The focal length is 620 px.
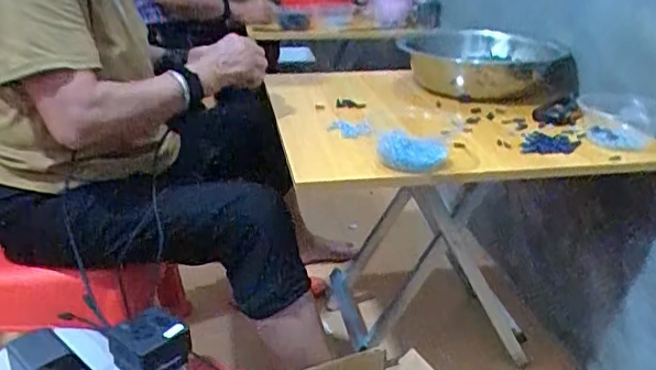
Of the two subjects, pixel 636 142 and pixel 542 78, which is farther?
pixel 542 78

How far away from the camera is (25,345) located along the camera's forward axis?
772 millimetres

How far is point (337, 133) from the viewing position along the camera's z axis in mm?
1137

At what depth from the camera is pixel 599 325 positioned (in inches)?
47.82

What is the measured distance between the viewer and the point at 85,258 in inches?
44.05

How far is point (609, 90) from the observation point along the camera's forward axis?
108.1cm

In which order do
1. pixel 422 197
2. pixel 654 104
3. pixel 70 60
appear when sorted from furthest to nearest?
pixel 422 197
pixel 654 104
pixel 70 60

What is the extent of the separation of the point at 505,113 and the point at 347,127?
0.31m

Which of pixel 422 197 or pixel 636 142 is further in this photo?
pixel 422 197

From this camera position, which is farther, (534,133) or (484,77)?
(484,77)

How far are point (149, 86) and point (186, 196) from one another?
211 millimetres

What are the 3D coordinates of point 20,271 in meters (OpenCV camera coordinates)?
(-0.493, 0.138, 0.991)

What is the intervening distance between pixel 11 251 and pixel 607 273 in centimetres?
109.8

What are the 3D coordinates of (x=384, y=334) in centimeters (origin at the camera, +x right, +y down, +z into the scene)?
(11.3, 29.6, 122.8)

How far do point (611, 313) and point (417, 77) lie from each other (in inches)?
24.46

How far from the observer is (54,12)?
748 mm

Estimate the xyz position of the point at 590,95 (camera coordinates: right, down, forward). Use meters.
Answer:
(0.456, -0.156, 1.075)

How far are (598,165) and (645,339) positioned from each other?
35.8 cm

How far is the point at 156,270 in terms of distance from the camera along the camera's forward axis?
125.5 centimetres

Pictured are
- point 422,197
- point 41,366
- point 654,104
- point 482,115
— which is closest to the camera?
point 41,366

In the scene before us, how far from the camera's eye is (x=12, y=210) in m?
1.03

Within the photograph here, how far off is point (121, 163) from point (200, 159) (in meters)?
0.12

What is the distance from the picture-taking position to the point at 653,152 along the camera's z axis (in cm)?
96.4
